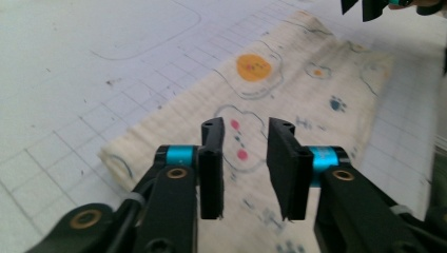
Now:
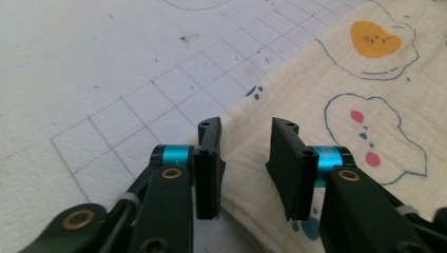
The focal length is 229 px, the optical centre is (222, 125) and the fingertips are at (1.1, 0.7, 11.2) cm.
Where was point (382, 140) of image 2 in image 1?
[250, 142]
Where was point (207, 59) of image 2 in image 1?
[126, 97]
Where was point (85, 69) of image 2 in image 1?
[24, 112]
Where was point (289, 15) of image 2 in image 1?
[195, 57]
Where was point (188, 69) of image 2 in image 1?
[110, 105]
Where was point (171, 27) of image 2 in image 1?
[99, 75]
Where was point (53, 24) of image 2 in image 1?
out of view
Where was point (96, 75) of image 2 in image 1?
[33, 116]
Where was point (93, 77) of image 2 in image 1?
[30, 118]
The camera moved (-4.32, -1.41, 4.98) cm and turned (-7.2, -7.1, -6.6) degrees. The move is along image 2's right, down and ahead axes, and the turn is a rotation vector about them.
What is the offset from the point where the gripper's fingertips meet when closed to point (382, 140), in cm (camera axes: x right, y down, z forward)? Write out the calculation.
Same point in image 1: (250, 142)
Lens distortion: small
Corrected for the turn = (250, 142) rotated by (7.2, 7.1, 6.6) degrees = (279, 118)
Disparity in x = 279 - 382 = -103 px
Pixels from centre = 279 - 222 = 57 px
Depth = (focal length × move right - pixels from centre × move ahead) / disparity = (229 × (-4.32) - 57 × 4.98) / (-103) = (-989.28 - 283.86) / (-103) = -1273.14 / (-103) = 12.4 cm
Right of the camera = (x - centre x) × depth / focal length = (382 - 222) × 12.4 / 229 = 8.7 cm
Down from the camera = (y - centre y) × depth / focal length = (140 - 125) × 12.4 / 229 = 0.8 cm
Offset = (right, down, depth) - fingertips = (8.7, 0.8, 12.4) - (1.1, 0.7, 11.2) = (7.6, 0.1, 1.2) cm
Between the fingers? no
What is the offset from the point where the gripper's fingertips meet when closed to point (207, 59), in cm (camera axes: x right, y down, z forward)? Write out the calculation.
Same point in image 1: (126, 97)
Lens distortion: small
Corrected for the turn = (126, 97) rotated by (7.2, 7.1, 6.6) degrees = (161, 60)
Disparity in x = 161 - 207 = -46 px
Pixels from centre = 161 - 222 = -61 px
Depth = (focal length × move right - pixels from centre × move ahead) / disparity = (229 × (-4.32) - (-61) × 4.98) / (-46) = (-989.28 - (-303.78)) / (-46) = -685.5 / (-46) = 14.9 cm
Right of the camera = (x - centre x) × depth / focal length = (207 - 222) × 14.9 / 229 = -1.0 cm
Down from the camera = (y - centre y) × depth / focal length = (59 - 125) × 14.9 / 229 = -4.3 cm
Offset = (right, down, depth) - fingertips = (-1.0, -4.3, 14.9) - (1.1, 0.7, 11.2) = (-2.1, -5.0, 3.7) cm
Between the fingers? no
